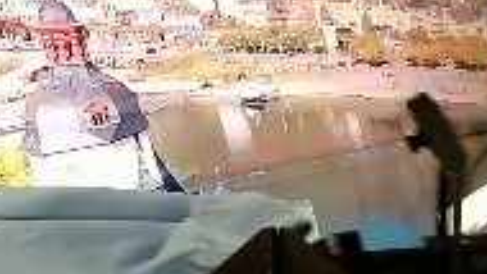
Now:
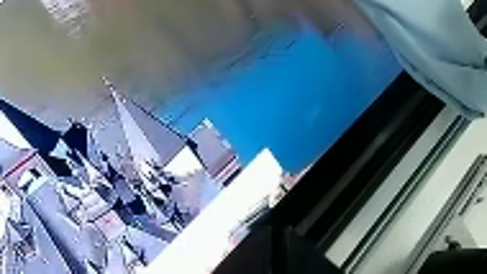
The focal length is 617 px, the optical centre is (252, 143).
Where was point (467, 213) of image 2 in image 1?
out of view
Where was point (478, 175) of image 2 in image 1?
out of view
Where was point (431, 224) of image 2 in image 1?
out of view
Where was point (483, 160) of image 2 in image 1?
out of view
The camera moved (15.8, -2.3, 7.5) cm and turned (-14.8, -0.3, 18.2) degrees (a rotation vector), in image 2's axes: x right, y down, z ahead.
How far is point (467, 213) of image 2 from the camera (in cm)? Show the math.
Same point in image 1: out of view, so can't triangulate
Depth by eye ≈ 76.4 cm
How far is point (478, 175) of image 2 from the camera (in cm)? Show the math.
Same point in image 1: out of view, so can't triangulate
Depth by eye ≈ 79.6 cm
